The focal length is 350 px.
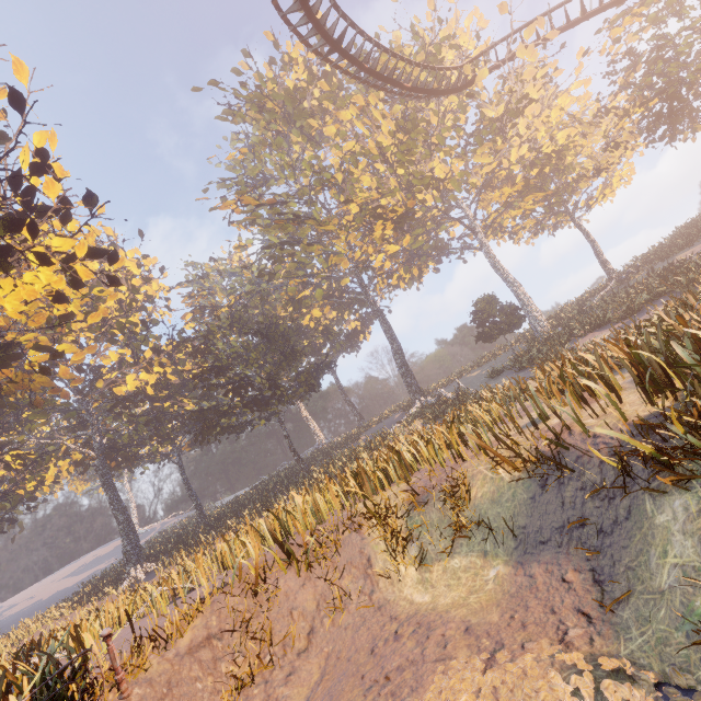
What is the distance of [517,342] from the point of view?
130ft

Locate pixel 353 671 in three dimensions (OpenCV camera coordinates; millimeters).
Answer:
(41, 4833, 5270)

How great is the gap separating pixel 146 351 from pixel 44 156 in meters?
22.0

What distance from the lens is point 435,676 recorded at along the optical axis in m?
4.29

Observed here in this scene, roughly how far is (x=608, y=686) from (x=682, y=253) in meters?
37.0

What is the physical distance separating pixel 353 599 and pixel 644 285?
29346 millimetres

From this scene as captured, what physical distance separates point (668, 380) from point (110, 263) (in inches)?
724

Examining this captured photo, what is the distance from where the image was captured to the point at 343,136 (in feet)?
117

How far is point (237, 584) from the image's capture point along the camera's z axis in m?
7.61

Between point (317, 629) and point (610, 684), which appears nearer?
point (610, 684)

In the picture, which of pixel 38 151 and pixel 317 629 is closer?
pixel 317 629

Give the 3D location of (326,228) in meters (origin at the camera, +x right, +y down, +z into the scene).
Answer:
(-2.04, -10.59, 30.39)

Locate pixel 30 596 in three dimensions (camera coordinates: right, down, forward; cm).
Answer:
(-5393, 4139, 5900)

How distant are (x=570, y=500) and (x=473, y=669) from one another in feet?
9.02

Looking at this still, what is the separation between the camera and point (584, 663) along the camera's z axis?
3.64 metres

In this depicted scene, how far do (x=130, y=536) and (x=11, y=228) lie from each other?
3022 centimetres

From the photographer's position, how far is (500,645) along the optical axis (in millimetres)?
4309

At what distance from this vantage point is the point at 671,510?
3979mm

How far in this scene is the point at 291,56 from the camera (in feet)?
123

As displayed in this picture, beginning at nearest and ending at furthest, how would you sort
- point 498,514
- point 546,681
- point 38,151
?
point 546,681, point 498,514, point 38,151

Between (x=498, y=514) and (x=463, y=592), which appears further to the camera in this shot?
(x=498, y=514)

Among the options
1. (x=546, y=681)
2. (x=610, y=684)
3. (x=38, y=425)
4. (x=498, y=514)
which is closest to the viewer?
(x=610, y=684)

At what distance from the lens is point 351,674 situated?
524 cm
